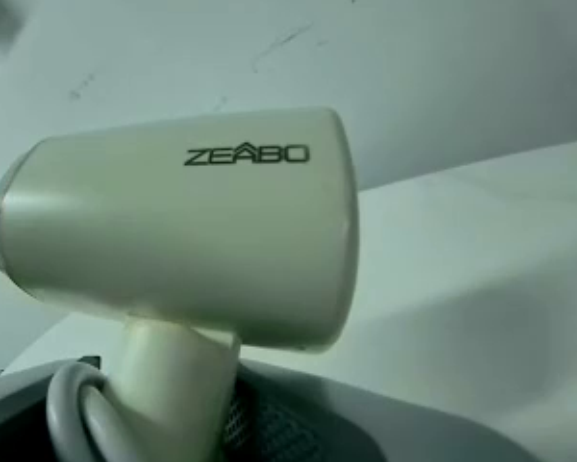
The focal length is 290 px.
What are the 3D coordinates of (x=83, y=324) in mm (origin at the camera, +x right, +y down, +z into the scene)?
(-367, 186, 436)

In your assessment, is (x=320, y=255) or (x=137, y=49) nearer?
(x=320, y=255)

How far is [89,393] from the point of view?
64mm

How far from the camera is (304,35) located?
10.99 inches

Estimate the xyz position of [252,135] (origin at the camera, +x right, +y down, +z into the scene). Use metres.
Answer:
(-0.009, -0.028, 0.084)

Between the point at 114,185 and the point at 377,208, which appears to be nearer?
the point at 114,185

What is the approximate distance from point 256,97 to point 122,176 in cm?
27.6

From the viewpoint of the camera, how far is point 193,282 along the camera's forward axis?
0.08m

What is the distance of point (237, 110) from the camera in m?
0.33

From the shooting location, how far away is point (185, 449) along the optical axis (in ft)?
0.24

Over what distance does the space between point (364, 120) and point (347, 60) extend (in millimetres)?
66

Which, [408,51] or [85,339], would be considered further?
[85,339]

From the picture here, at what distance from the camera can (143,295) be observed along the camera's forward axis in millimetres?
79

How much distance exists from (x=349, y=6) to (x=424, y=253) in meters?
0.24

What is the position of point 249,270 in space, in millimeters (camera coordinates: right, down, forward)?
(-10, 11, 79)

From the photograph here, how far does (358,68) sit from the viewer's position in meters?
0.30

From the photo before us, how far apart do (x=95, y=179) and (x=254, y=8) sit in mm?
287

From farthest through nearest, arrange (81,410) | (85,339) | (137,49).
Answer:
(85,339) > (137,49) > (81,410)

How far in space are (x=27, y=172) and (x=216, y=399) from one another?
0.328 ft

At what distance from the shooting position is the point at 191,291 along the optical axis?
0.261ft

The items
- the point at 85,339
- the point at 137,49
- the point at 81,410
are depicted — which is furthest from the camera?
the point at 85,339

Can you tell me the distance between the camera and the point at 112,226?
0.241ft

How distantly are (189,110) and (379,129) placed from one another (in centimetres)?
22.1
